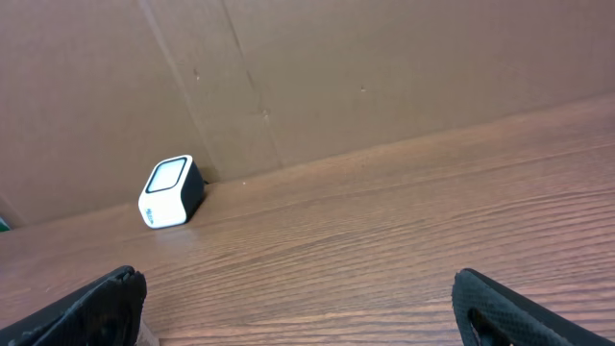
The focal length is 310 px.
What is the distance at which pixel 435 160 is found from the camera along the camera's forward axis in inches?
19.78

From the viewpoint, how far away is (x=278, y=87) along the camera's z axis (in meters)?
0.588

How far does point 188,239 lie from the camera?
0.510 m

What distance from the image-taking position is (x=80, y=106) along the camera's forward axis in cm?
65.2

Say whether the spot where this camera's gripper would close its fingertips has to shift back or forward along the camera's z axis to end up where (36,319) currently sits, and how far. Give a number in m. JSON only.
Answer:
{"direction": "back", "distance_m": 0.032}

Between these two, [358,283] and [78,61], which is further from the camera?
[78,61]

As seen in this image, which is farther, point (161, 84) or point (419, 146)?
point (161, 84)

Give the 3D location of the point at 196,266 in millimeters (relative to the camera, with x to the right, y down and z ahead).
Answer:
(-153, 134, 438)

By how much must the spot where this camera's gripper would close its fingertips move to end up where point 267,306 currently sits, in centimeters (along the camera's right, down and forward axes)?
(-4.0, 11.1, 24.2)

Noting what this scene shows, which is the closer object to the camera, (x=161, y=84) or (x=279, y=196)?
(x=279, y=196)

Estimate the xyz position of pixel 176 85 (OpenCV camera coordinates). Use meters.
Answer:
(-0.251, -0.169, 0.607)

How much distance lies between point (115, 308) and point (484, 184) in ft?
1.442

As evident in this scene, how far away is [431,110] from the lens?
0.576 m

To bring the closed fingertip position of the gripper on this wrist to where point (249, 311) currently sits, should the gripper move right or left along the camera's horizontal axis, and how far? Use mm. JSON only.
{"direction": "left", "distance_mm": 60}

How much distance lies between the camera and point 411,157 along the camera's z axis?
539 millimetres

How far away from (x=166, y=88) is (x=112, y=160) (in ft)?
0.770

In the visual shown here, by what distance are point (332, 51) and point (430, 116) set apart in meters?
0.220

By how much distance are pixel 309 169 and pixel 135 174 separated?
415 millimetres

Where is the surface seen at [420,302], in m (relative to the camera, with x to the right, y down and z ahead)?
(0.107, 0.121, 0.287)

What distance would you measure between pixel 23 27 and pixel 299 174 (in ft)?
1.944

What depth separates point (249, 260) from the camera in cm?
41.4

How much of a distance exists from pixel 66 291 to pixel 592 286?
65.3 centimetres

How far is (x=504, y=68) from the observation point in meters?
0.529

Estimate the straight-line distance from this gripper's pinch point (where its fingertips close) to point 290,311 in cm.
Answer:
25.1

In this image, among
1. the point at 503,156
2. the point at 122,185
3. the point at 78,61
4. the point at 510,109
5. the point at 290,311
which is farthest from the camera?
the point at 122,185

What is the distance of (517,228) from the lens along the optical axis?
0.329 meters

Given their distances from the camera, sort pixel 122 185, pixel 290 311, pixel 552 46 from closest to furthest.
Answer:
pixel 290 311
pixel 552 46
pixel 122 185
